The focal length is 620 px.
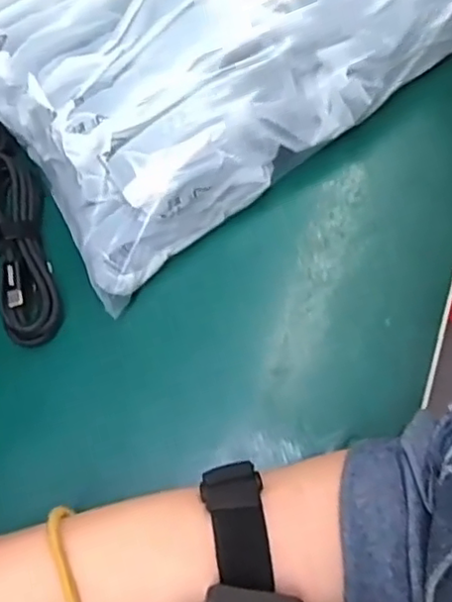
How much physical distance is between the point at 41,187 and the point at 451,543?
0.278 metres

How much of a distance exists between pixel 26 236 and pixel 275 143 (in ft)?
0.488

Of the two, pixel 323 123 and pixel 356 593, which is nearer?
pixel 356 593

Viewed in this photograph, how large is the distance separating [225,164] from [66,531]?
18.6cm

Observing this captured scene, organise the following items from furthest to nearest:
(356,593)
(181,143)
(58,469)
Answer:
(58,469), (181,143), (356,593)

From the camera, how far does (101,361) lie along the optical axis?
0.369 metres

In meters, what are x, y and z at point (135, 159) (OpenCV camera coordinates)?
(-0.046, -0.072, 0.307)

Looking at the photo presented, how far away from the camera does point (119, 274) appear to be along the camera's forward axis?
1.060ft

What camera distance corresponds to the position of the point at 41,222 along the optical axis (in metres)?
0.356

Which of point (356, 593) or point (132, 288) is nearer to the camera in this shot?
point (356, 593)

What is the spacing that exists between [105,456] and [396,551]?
0.592 feet

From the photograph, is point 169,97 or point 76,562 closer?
point 76,562

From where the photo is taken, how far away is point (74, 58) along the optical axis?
0.320 meters

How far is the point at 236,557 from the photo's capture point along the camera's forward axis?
0.242 meters

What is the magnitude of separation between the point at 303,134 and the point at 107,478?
22.3 centimetres

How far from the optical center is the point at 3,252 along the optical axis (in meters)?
0.332

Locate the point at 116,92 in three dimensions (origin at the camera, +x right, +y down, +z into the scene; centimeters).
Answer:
(-5.8, -11.0, 31.5)

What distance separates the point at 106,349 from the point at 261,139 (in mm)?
153

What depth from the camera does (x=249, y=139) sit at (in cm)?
32.3

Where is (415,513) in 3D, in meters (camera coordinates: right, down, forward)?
(0.068, 0.076, 0.236)

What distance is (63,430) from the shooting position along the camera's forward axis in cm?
35.4

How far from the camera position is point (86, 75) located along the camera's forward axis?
0.317 metres

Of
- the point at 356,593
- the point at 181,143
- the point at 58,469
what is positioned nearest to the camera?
the point at 356,593
